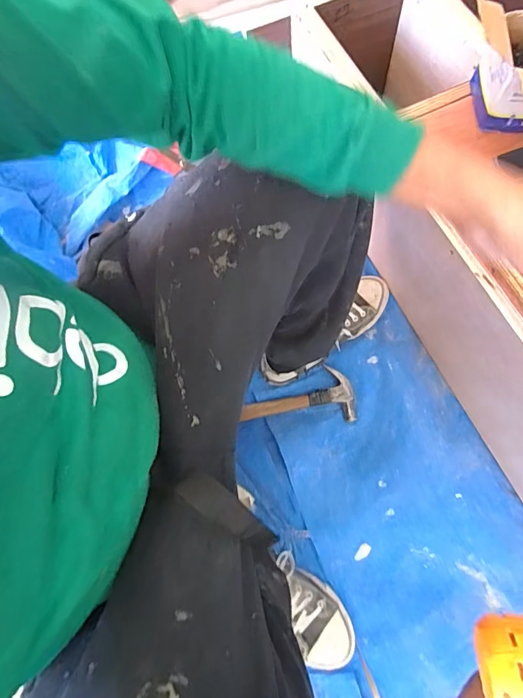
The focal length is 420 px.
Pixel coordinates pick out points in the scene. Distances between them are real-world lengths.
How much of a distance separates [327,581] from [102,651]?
437 mm

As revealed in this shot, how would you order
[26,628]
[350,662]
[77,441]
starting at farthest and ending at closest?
[350,662] → [77,441] → [26,628]

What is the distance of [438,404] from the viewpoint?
75.1 centimetres

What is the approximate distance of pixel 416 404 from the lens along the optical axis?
0.75 m

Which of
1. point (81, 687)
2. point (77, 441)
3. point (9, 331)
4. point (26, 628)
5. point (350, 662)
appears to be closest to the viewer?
point (9, 331)

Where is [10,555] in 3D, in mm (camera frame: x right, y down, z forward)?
(-131, 105, 268)

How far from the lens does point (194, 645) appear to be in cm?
37.8

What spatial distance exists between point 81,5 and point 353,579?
0.80 metres

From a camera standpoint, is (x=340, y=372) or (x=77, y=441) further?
(x=340, y=372)

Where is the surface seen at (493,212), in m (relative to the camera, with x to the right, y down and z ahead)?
(0.166, -0.097, 0.269)

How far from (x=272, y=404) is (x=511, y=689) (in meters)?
0.56

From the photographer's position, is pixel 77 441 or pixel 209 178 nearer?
pixel 77 441

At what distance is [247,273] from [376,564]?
1.860ft

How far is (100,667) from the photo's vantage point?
0.38 metres

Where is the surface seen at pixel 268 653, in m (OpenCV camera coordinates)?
(0.011, 0.236, 0.392)

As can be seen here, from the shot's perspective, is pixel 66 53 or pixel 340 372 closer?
pixel 66 53

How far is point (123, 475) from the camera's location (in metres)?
0.37

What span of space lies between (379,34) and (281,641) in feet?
3.10

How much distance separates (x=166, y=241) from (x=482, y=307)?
15.45 inches

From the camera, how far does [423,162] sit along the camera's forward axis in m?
0.28

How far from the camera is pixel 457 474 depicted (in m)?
0.72

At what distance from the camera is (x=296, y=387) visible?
798mm

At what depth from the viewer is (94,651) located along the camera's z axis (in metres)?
0.39
